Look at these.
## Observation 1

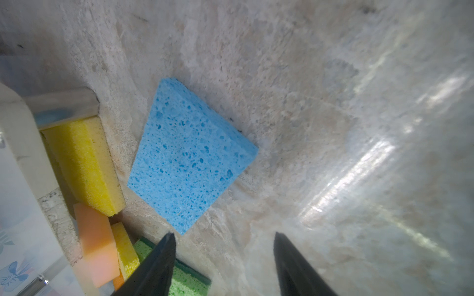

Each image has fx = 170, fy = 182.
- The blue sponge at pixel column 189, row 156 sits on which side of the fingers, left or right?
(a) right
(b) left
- (b) left
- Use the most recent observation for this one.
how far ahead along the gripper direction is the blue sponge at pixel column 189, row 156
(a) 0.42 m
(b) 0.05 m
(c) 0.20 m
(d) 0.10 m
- (b) 0.05 m
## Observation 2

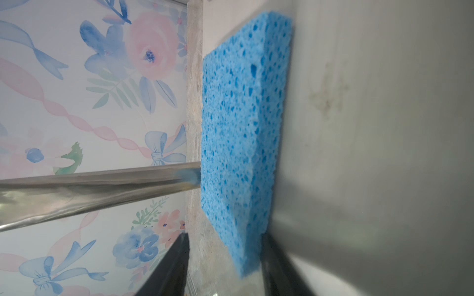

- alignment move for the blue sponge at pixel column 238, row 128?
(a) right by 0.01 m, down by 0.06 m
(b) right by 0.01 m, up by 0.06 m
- (b) right by 0.01 m, up by 0.06 m
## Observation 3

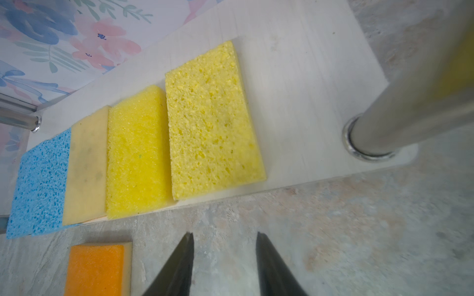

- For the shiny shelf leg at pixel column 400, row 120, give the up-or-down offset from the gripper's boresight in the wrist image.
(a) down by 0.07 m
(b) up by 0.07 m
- (b) up by 0.07 m
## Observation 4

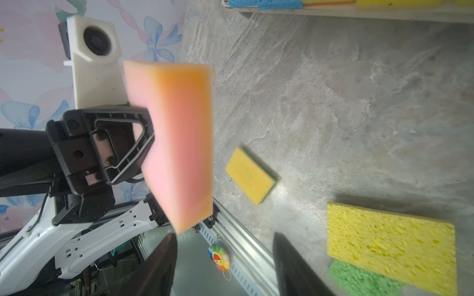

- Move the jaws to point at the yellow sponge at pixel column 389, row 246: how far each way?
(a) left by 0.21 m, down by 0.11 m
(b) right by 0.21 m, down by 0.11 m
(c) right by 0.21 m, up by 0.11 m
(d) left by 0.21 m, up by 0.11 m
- (b) right by 0.21 m, down by 0.11 m
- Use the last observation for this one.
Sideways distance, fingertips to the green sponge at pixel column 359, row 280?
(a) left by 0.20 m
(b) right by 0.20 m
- (b) right by 0.20 m
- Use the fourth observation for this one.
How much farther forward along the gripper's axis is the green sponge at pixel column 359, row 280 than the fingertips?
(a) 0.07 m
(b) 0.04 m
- (a) 0.07 m
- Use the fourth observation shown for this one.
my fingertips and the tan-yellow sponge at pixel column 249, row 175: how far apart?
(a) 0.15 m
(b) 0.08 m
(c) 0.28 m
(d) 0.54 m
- (c) 0.28 m
